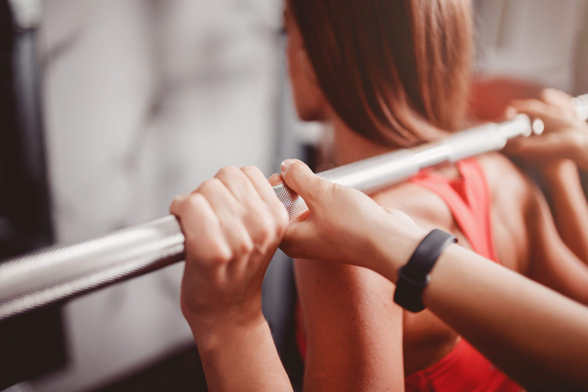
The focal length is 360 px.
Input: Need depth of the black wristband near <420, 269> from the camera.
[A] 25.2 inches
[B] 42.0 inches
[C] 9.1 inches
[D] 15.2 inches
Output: [C] 9.1 inches
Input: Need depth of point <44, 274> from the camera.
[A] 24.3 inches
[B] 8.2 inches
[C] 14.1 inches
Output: [B] 8.2 inches
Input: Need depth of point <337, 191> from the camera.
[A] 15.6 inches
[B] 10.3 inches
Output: [B] 10.3 inches
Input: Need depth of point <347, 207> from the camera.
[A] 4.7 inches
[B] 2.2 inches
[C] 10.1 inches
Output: [C] 10.1 inches
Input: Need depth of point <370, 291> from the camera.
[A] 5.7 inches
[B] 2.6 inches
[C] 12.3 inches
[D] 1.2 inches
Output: [C] 12.3 inches
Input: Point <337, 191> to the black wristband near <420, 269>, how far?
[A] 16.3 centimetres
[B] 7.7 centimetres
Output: [B] 7.7 centimetres
